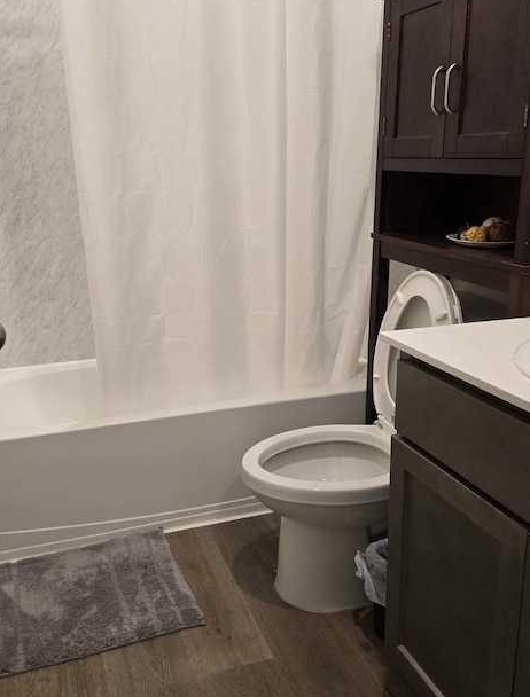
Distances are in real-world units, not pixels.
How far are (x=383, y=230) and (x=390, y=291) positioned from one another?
0.54 meters

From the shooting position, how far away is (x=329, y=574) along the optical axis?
6.19 ft

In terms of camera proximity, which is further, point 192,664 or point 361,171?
point 361,171

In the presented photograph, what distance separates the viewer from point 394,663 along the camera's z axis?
1.55 m

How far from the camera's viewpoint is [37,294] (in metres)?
2.59

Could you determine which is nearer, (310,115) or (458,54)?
(458,54)

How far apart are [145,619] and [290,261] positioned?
1.17 m

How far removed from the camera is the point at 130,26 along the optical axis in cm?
191

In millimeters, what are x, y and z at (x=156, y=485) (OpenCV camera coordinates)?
(-352, 443, 2239)

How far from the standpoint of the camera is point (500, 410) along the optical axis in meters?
1.13

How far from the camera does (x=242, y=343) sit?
7.59 ft

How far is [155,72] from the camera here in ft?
6.46

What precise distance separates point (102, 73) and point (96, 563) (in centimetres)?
144

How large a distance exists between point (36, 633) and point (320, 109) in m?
1.71

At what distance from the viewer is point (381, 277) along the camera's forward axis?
212 cm

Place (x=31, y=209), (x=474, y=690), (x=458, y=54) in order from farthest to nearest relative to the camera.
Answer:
1. (x=31, y=209)
2. (x=458, y=54)
3. (x=474, y=690)

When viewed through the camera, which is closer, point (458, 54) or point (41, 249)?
point (458, 54)

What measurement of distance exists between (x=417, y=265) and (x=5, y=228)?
59.5 inches

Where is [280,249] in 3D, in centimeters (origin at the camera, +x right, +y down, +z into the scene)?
(5, -32, 223)

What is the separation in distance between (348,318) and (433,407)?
1.14 metres

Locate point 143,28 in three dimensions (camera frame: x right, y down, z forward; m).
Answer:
(-0.35, -0.92, 1.92)

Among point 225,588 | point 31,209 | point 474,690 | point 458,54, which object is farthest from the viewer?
point 31,209

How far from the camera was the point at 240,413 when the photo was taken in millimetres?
2290
